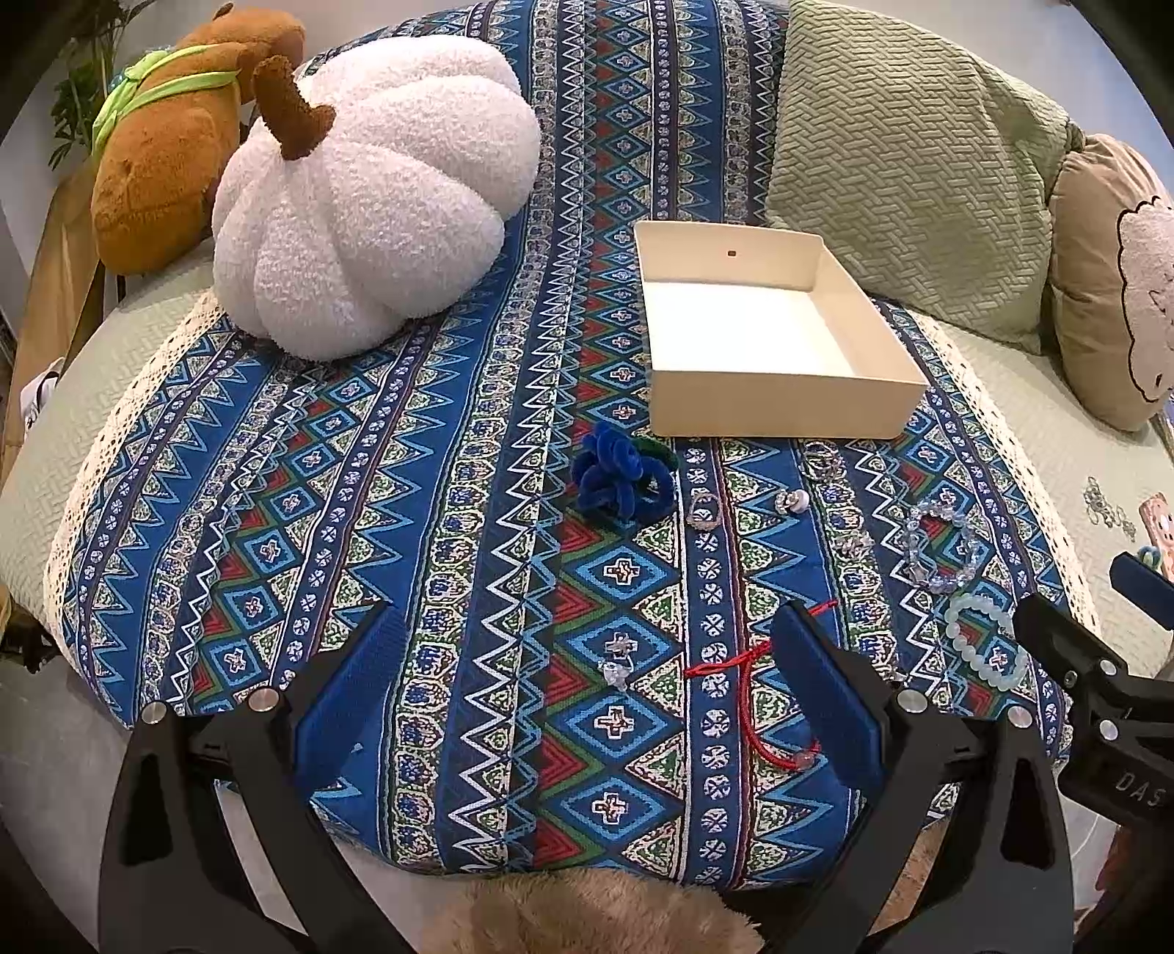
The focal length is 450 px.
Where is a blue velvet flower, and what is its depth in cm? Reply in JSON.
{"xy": [621, 478], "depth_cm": 20.1}
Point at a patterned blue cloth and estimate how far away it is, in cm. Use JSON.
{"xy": [439, 514], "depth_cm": 23.1}
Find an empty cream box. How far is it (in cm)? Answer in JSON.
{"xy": [771, 330], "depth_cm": 31.7}
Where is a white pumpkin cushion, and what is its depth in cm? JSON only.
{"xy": [366, 219], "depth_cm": 24.4}
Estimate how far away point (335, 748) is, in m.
0.066
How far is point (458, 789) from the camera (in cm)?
14.4
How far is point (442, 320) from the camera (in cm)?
35.1
